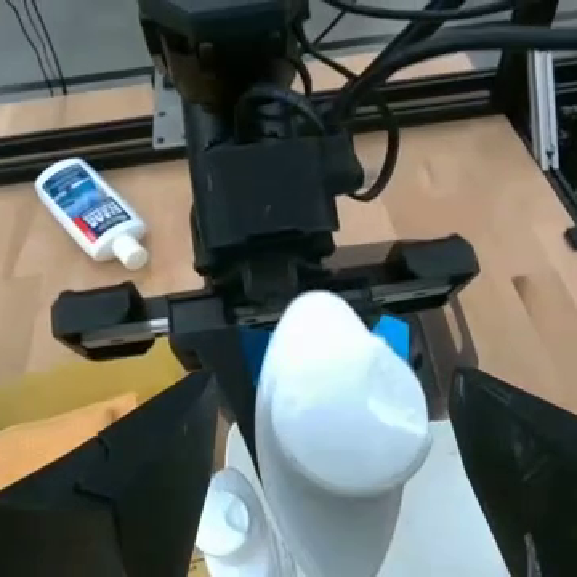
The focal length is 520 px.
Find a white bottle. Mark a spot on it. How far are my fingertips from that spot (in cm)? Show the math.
Where the fingertips would meet: pixel (329, 384), depth ≈ 11.0 cm
White bottle: pixel (101, 221), depth ≈ 53.9 cm
Ahead = object depth - fingertip depth = 53.9 - 11.0 = 42.9 cm
Right of the fingertips ≈ -19.7 cm
Down from the fingertips ≈ -9.4 cm
Distance = √(ahead² + right² + down²) = √(42.9² + (-19.7)² + (-9.4)²) = 48.1 cm
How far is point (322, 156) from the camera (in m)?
0.187
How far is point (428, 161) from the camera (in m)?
0.604
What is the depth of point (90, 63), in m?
2.355
